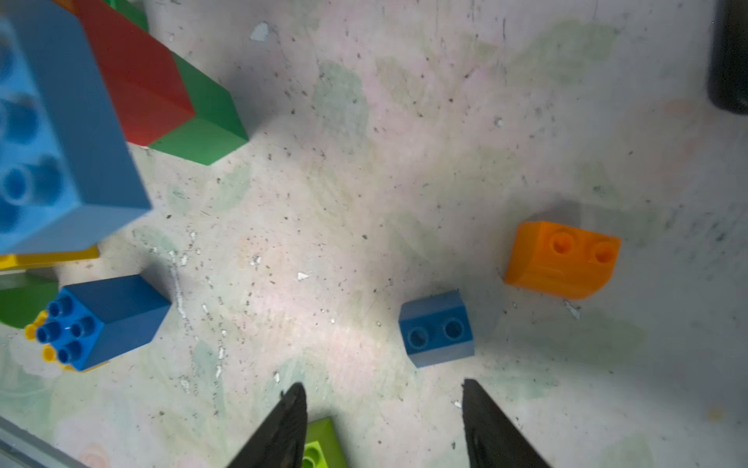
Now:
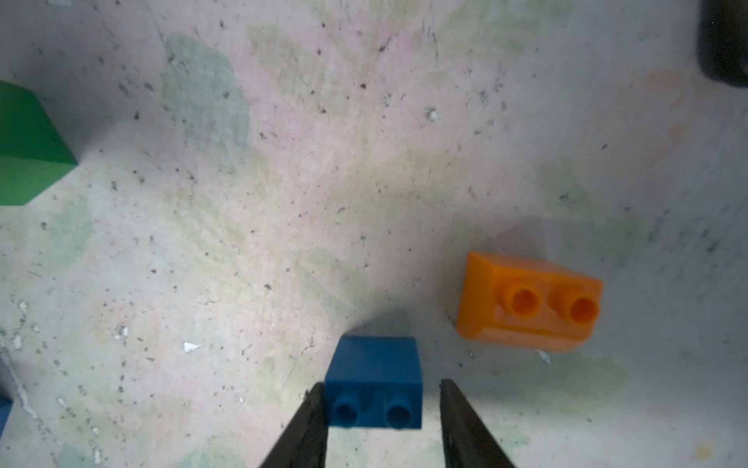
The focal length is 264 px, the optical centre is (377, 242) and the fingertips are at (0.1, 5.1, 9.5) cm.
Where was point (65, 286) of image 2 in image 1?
[224, 223]
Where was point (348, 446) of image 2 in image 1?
[410, 369]
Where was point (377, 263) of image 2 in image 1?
[448, 226]
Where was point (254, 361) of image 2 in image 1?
[347, 292]
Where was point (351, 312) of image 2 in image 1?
[424, 261]
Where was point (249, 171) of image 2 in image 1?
[363, 153]
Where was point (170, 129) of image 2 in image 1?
[314, 121]
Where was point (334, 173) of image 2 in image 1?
[423, 159]
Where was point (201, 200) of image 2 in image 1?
[327, 171]
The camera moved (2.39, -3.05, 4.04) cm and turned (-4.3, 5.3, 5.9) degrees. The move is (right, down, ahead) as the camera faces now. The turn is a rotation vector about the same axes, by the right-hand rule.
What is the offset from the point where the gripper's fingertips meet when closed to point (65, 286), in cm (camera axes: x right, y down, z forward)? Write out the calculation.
In image 1: (224, 223)
Lens distortion: small
Corrected for the turn = (224, 223) rotated by (4.3, -5.3, -5.9) degrees = (186, 219)
Disparity in x = 186 − 65 = 121 px
Pixels from centre = 186 − 377 = -191 px
Depth = (focal length × move right − pixels from centre × move ahead) / disparity = (264 × 2.39 − (-191) × 4.04) / 121 = (630.96 − (-771.64)) / 121 = 1402.6 / 121 = 11.6 cm
Right of the camera ≈ -13.8 cm
Down from the camera ≈ 1.8 cm
From the fingertips = (right, down, depth) − fingertips = (-13.8, 1.8, 11.6) − (0.1, 5.1, 9.5) = (-13.9, -3.3, 2.1) cm
Would closing now pinch that exact spot? no
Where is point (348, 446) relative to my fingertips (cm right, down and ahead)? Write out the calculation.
In image 1: (410, 369)
Lens distortion: small
Corrected for the turn = (410, 369) rotated by (4.3, -5.3, -5.9) degrees = (396, 342)
Disparity in y = 342 − 446 = -104 px
Pixels from centre = 342 − 242 = 100 px
Depth = (focal length × move down − pixels from centre × move ahead) / disparity = (264 × (-3.05) − 100 × 4.04) / (-104) = (-805.2 − 404) / (-104) = -1209.2 / (-104) = 11.6 cm
Right of the camera ≈ -1.3 cm
Down from the camera ≈ 8.4 cm
From the fingertips = (right, down, depth) − fingertips = (-1.3, 8.4, 11.6) − (0.1, 5.1, 9.5) = (-1.4, 3.3, 2.1) cm
Would closing now pinch that exact spot? no
